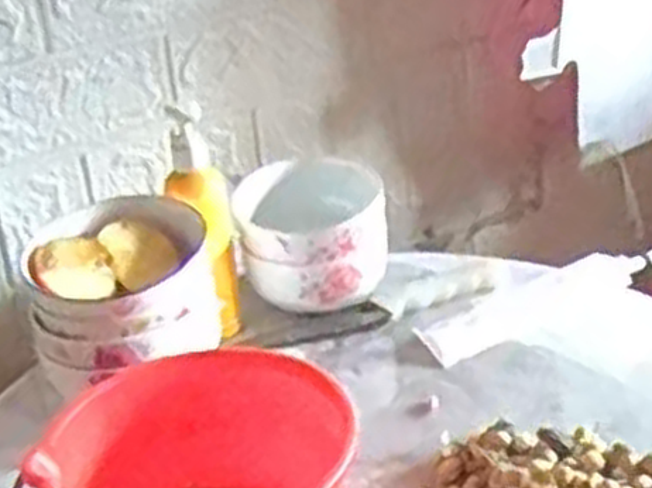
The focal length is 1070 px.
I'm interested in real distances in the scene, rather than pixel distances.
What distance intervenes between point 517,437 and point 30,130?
17.68 inches

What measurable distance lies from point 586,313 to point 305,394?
0.858 ft

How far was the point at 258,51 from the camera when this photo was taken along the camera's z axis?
930 millimetres

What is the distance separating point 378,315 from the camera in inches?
33.45

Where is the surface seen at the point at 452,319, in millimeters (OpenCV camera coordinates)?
(99, 59, 838)

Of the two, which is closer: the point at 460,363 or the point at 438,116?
the point at 460,363

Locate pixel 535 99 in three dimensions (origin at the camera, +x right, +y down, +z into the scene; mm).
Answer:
(213, -147, 1088)

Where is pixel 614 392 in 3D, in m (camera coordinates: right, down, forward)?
(0.203, 0.105, 0.756)

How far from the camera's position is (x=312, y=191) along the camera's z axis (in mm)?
913

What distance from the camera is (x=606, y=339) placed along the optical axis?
806 mm

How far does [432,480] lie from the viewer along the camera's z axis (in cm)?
67.1

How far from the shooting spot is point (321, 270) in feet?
2.733

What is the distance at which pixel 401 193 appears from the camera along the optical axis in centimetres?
107.2

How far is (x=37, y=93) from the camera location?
0.844 meters

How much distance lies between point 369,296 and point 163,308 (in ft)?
0.734

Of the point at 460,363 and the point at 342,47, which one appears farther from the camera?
the point at 342,47

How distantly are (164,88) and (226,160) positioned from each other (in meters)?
0.084

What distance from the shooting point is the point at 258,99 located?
942 mm

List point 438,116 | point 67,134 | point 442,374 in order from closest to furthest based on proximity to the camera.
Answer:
point 442,374 < point 67,134 < point 438,116

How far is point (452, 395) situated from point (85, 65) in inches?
15.37

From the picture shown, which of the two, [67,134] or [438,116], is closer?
[67,134]

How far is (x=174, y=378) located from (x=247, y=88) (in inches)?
14.02

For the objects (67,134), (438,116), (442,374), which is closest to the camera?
(442,374)
